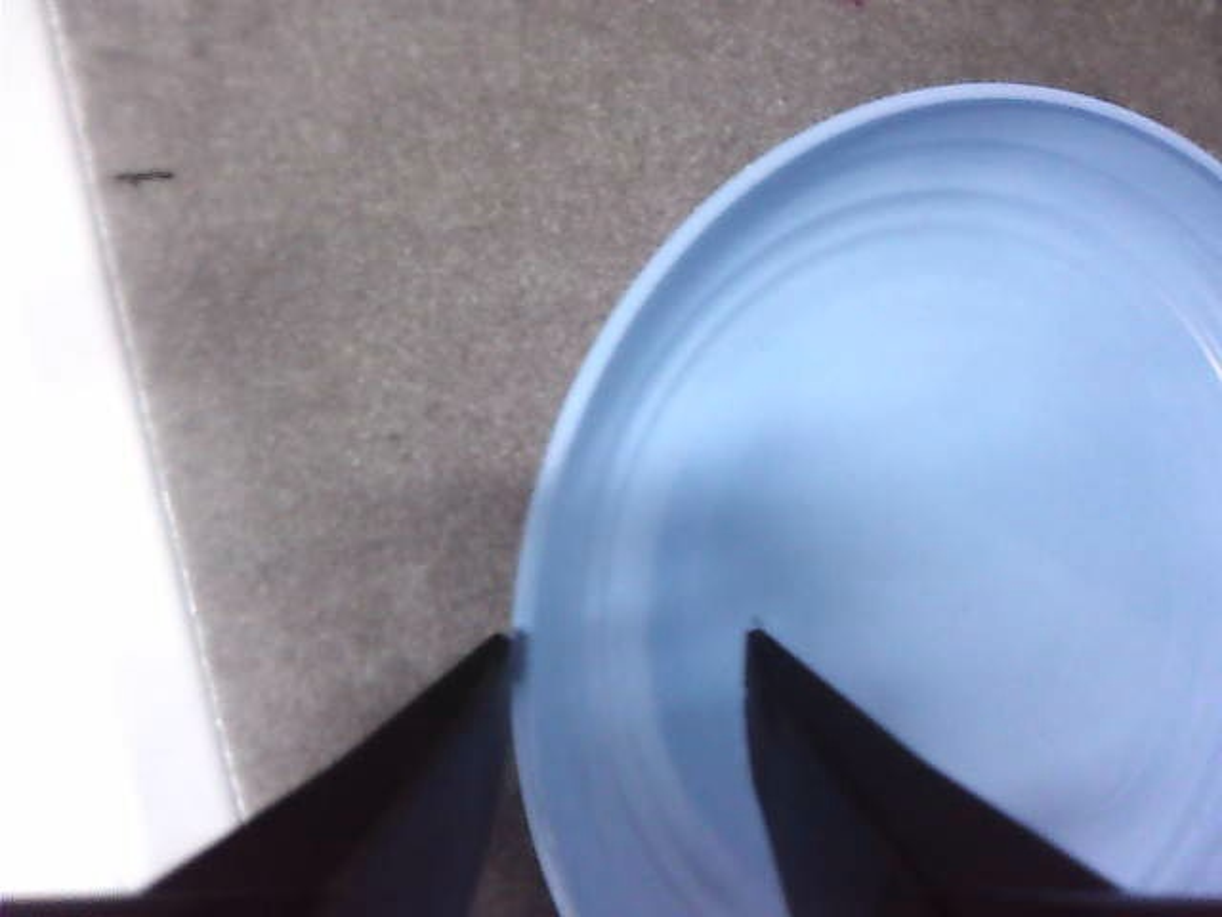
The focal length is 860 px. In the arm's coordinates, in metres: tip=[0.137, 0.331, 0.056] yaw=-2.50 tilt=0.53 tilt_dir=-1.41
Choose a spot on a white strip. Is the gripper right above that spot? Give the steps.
White strip: pixel (79, 574)
Going straight down, the gripper lands at: (591, 641)
Error right in the image ~ -0.079 m
Error up in the image ~ 0.011 m
Image right, in the arm's axes = (cos(yaw), sin(yaw)) = (cos(-2.50), sin(-2.50)) = (-0.801, -0.598)
Image up, in the arm's axes = (-sin(yaw), cos(yaw)) = (0.598, -0.801)
Move = error right * image right + error up * image up = -0.079 * (-0.801, -0.598) + 0.011 * (0.598, -0.801) = (0.070, 0.038) m
Goal = tip + move = (0.137, 0.331) + (0.070, 0.038) = (0.207, 0.369) m
Distance to move = sqrt(0.070**2 + 0.038**2) = 0.080 m
Lined up (within 0.02 m)? 0.080 >= 0.02, so no
